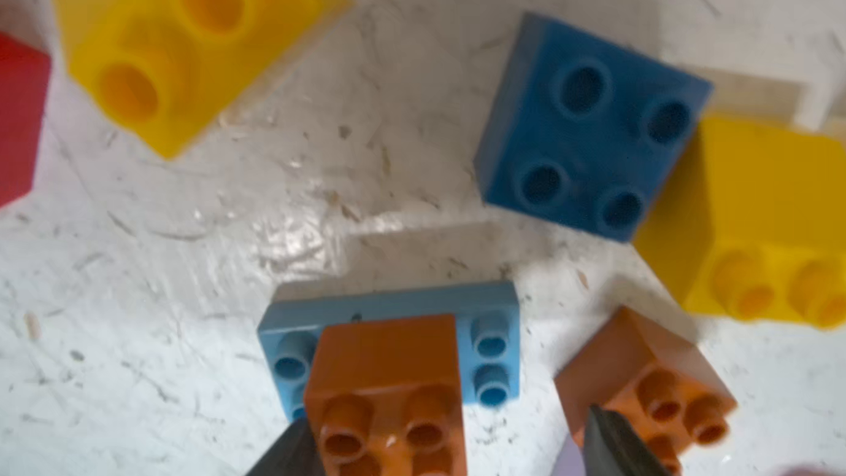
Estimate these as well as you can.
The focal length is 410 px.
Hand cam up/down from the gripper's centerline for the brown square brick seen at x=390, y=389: Up.
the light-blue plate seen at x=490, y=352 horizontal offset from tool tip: Right 0.9 centimeters.
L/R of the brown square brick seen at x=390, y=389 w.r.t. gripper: Left.
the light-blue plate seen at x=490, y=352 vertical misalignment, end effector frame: Up 1.2 centimeters.
